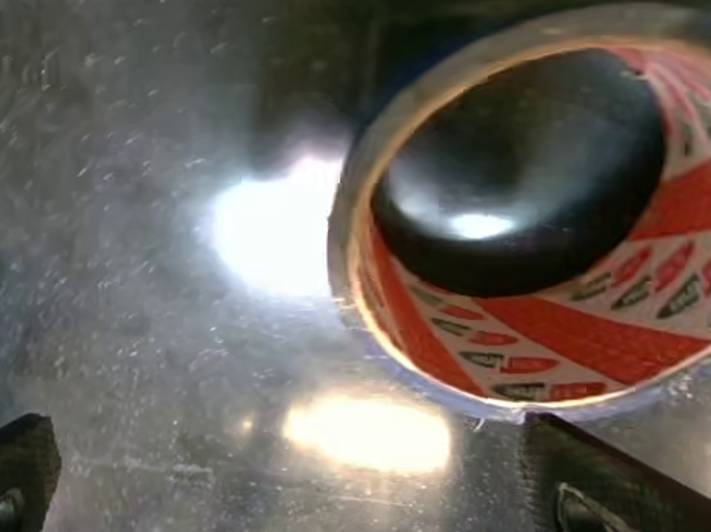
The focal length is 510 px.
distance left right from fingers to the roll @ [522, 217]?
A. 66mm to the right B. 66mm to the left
A
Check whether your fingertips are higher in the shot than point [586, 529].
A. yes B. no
A
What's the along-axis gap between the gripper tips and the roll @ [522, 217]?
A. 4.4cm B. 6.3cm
B
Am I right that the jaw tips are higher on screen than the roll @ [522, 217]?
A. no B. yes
A
